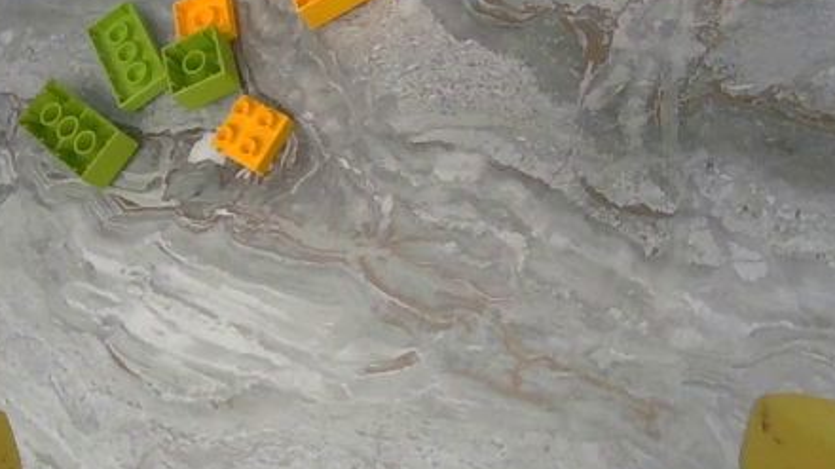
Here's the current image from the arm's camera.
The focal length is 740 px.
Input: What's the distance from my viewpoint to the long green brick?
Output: About 15.3 inches
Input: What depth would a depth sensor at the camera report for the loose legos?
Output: About 15.4 inches
